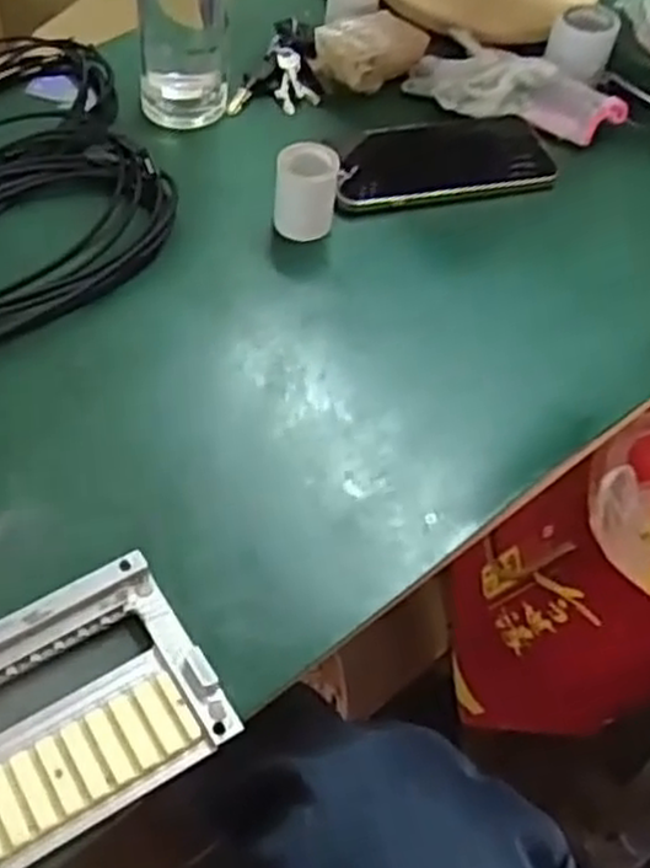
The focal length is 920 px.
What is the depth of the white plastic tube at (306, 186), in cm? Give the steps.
Endpoints: (310, 141), (303, 242)
True size ≈ 6.7 cm
Apparent size = √((310 − 303)² + (242 − 141)²) = 101 px
Depth = focal length × true size ÷ apparent size = 920 × 6.7 ÷ 101 = 61.0 cm
